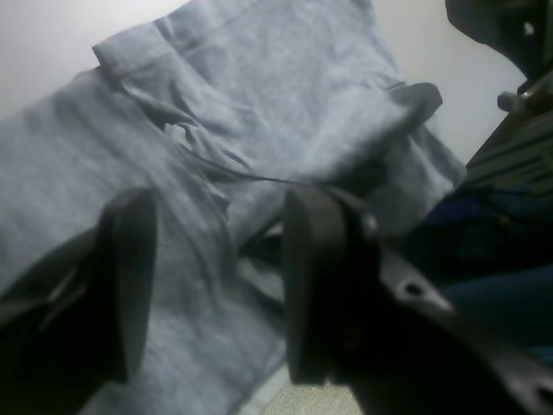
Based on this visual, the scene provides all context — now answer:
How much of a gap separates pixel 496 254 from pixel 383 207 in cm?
71.6

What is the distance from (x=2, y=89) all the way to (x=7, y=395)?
0.600 feet

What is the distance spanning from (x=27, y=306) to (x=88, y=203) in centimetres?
12.1

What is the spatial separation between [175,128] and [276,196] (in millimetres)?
61

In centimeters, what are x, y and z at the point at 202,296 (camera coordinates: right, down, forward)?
(-3.4, 4.1, 20.2)

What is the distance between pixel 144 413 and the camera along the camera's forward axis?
180 mm

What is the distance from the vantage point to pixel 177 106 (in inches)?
9.64

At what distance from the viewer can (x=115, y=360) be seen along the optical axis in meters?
0.095

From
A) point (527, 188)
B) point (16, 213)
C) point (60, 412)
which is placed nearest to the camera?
point (60, 412)

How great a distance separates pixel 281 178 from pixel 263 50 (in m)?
0.096

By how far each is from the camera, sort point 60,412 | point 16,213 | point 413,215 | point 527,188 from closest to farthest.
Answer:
point 60,412, point 16,213, point 413,215, point 527,188

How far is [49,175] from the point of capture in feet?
0.603

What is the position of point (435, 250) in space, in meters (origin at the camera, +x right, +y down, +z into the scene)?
(0.338, 0.096, 1.016)

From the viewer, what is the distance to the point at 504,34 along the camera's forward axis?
28.3cm

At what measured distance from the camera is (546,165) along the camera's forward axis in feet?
2.644

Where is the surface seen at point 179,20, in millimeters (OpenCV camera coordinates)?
(-56, -107, 266)

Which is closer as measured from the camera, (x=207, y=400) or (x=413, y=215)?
(x=207, y=400)

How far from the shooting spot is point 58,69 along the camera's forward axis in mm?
222

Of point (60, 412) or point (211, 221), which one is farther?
point (211, 221)

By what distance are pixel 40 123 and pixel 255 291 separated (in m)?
0.123

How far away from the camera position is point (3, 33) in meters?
0.211

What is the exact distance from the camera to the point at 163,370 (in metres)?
0.189

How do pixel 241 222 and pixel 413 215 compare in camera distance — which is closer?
pixel 241 222
